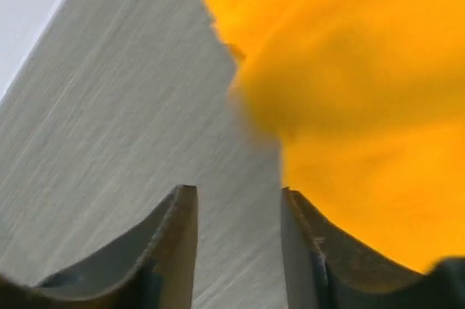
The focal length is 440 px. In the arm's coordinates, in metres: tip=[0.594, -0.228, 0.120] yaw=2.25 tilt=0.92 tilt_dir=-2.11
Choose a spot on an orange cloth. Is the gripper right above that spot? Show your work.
Orange cloth: pixel (409, 18)
Where the gripper would land: (311, 171)
Gap right in the image ~ 0.049 m
Gap up in the image ~ 0.073 m
Image right, in the arm's axes = (cos(yaw), sin(yaw)) = (cos(2.25), sin(2.25)) = (-0.628, 0.778)
Image up, in the arm's axes = (-sin(yaw), cos(yaw)) = (-0.778, -0.628)
Move = gap right * image right + gap up * image up = 0.049 * (-0.628, 0.778) + 0.073 * (-0.778, -0.628) = (-0.088, -0.008) m
Goal = tip + move = (0.594, -0.228) + (-0.088, -0.008) = (0.506, -0.236) m
Length of the move = sqrt((-0.088)**2 + (-0.008)**2) = 0.088 m
Lined up (within 0.02 m)? 0.088 >= 0.02, so no
